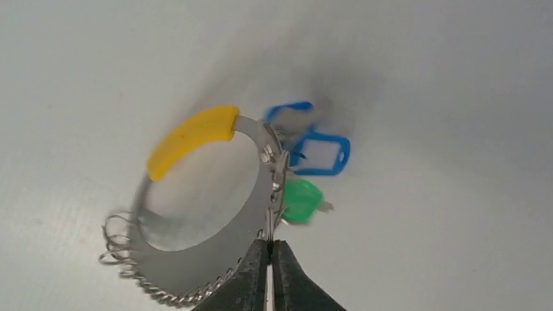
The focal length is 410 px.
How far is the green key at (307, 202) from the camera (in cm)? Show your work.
Physical size ≈ 2.4 cm
Edge pixels: (307, 181), (307, 221)
Apparent size = 221 − 181 = 40 px
Distance from the camera = focal length × physical size / apparent size = 410 × 2.4 / 40 = 24.6 cm
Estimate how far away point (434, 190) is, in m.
0.238
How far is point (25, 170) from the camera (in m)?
0.252
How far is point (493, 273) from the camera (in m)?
0.246
